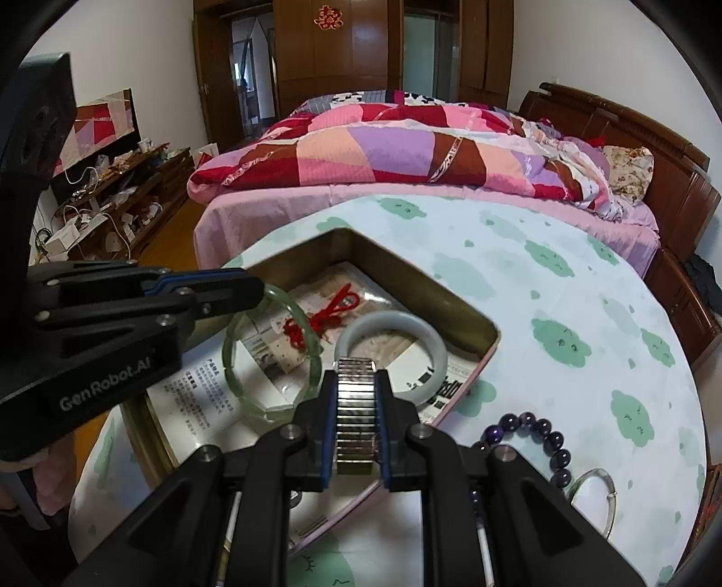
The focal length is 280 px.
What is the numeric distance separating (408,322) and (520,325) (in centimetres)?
10.3

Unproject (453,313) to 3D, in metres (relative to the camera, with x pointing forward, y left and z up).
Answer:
(0.172, -0.065, -0.003)

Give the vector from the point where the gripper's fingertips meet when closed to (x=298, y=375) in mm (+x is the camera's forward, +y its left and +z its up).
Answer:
(42, 36, -7)

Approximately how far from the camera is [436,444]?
7.0 cm

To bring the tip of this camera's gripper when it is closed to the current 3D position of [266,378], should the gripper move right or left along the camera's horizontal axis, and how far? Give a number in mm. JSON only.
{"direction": "left", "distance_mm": 57}

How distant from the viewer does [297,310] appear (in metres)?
0.147

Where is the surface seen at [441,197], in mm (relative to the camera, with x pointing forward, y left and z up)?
(340, -120, 150)

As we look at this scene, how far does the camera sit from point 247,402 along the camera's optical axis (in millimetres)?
139

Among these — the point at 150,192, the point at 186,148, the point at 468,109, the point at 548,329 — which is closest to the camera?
the point at 548,329

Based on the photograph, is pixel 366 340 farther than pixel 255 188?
No

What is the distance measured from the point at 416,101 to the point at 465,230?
1.793m

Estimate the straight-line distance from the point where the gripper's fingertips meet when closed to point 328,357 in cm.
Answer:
5.6

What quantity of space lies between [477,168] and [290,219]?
570 millimetres

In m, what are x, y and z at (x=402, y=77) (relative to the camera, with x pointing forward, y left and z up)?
(1.996, -0.492, 2.278)

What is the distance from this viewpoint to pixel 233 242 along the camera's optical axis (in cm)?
75.6

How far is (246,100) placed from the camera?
2961 millimetres

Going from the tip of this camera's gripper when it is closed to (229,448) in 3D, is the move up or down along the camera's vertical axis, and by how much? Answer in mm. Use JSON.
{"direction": "down", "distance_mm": 44}

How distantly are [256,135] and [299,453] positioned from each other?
429.3 cm

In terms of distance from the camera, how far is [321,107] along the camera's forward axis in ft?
4.166

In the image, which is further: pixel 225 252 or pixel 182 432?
pixel 225 252

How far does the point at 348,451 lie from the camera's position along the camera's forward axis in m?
0.097

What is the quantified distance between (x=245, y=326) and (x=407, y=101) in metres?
1.935

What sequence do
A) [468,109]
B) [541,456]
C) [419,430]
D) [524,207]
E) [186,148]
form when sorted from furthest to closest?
[186,148]
[468,109]
[524,207]
[541,456]
[419,430]

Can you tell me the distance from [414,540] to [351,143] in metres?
0.822

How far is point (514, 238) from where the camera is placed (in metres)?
0.279

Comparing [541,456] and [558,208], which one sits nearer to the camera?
[541,456]

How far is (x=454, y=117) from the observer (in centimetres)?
84.0
